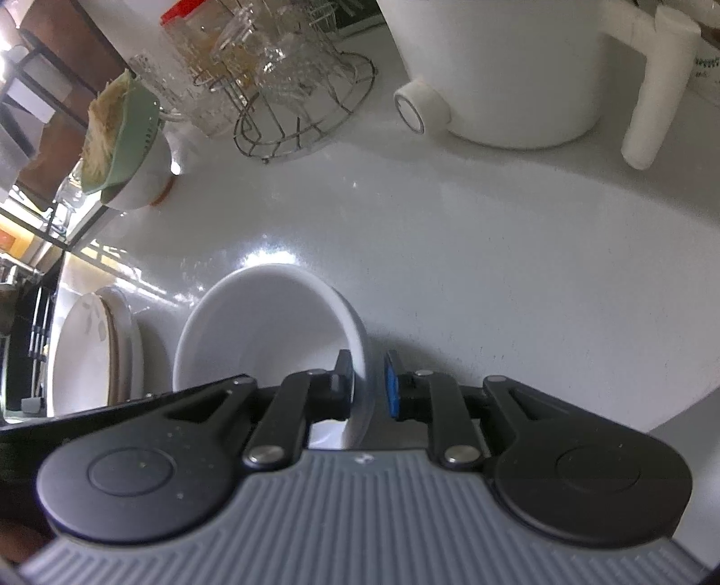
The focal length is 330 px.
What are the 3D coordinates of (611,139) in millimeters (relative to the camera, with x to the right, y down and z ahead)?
(186, -102, 185)

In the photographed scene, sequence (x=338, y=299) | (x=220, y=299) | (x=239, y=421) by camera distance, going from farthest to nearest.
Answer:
(x=220, y=299) → (x=338, y=299) → (x=239, y=421)

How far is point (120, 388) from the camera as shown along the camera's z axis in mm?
213

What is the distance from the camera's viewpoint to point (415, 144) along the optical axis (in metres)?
0.245

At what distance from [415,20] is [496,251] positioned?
14.5 cm

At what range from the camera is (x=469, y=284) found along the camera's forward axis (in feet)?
0.629

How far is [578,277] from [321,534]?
7.45 inches

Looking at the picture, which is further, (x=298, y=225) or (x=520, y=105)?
(x=298, y=225)

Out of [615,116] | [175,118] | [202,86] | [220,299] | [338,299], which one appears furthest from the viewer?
[175,118]

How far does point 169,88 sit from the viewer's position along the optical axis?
0.296 metres

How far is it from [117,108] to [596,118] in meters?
0.425

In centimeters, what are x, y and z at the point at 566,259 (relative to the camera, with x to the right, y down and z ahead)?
(12.1, -1.0, 17.4)

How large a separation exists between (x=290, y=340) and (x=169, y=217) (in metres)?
0.265

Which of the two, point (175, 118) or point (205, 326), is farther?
point (175, 118)

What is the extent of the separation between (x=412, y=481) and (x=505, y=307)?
0.150 metres

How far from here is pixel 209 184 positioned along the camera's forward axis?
32.8cm

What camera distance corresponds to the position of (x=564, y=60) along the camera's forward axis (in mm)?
129

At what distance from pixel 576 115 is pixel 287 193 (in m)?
0.234

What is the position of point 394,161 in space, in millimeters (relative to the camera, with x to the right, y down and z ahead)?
(23, -87, 245)

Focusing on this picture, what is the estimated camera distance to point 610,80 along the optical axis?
0.657 feet

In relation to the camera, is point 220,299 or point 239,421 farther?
point 220,299

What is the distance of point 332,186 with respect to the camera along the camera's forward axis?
25.9 centimetres

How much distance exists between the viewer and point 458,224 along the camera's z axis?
20.8 cm
